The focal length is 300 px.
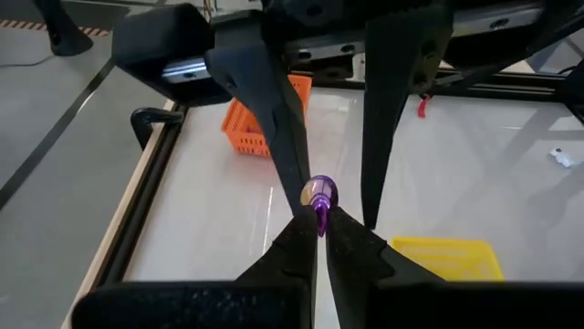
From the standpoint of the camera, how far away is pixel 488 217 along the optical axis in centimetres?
40.3

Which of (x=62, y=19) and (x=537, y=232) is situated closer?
(x=537, y=232)

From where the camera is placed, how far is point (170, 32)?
124 millimetres

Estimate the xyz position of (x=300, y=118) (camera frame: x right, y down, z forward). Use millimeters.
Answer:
(3, -23, 140)

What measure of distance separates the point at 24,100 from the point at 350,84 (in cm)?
208.6

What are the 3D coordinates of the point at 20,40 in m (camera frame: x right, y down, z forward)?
(-1.986, -0.917, 2.123)

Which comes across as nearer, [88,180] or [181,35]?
[181,35]

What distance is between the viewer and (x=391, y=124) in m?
0.109

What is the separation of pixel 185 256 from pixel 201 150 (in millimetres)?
169

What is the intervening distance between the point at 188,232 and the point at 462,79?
0.538m

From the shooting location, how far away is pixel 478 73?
21.13 inches

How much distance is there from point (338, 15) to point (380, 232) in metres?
0.314

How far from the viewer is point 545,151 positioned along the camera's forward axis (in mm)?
489

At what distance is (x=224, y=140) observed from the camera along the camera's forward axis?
0.468 metres

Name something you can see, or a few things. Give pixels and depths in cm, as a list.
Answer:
- small purple trinket [319,194]: 11.4 cm

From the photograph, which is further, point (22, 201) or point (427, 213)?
point (22, 201)

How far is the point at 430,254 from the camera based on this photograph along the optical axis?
1.076ft

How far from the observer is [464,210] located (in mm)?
407
